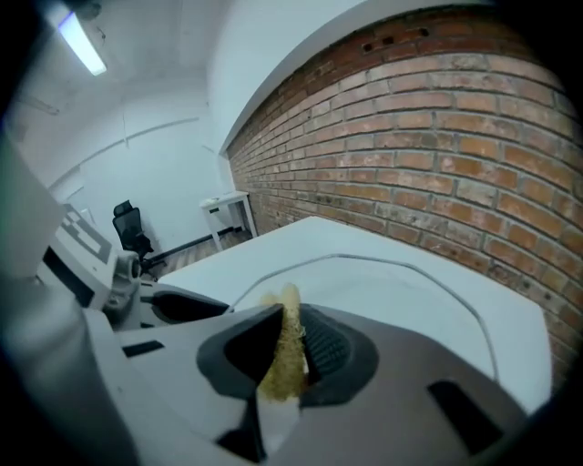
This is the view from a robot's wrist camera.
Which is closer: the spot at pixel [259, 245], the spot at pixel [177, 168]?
The closer one is the spot at pixel [259, 245].

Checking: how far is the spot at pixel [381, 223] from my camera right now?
Looks like 0.447m.

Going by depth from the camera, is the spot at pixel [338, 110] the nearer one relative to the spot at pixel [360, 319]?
No.

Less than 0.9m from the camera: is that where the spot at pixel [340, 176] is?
Yes.

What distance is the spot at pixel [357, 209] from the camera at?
Roughly 0.513m from the viewpoint.

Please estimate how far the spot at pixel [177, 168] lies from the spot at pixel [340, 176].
Best guess: 2.442m.

